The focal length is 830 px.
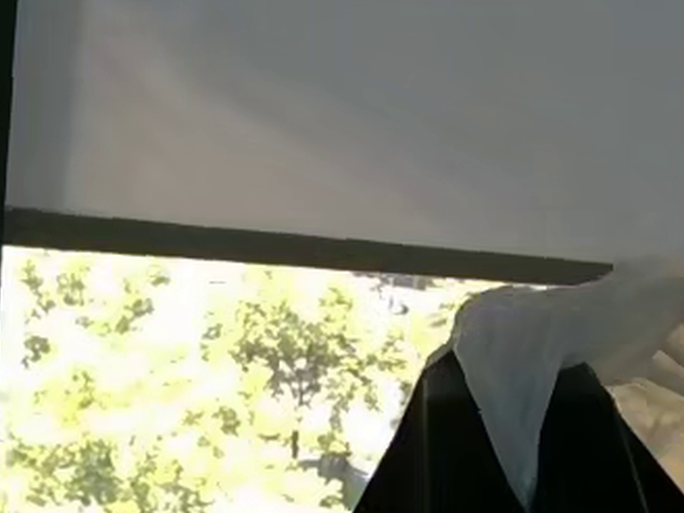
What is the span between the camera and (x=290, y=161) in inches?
24.37

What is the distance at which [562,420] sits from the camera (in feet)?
0.226

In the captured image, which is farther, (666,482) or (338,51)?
(338,51)

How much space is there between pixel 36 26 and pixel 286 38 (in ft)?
0.537

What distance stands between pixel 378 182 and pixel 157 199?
16.8cm

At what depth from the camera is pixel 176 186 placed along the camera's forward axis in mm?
597

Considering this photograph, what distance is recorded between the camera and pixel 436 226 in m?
0.677

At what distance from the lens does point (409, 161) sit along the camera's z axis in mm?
652

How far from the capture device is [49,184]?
553 mm

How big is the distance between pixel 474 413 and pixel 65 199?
0.527 metres

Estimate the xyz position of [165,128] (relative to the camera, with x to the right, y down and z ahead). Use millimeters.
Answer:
(-119, -87, 583)

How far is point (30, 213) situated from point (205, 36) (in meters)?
0.166

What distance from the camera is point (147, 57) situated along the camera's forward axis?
566 millimetres

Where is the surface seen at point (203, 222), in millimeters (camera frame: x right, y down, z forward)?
(-98, -24, 603)

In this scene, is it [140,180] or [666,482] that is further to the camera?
[140,180]

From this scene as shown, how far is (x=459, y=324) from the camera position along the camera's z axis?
8.6 centimetres

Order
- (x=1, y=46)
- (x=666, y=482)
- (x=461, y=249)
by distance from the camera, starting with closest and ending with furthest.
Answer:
(x=666, y=482) → (x=1, y=46) → (x=461, y=249)
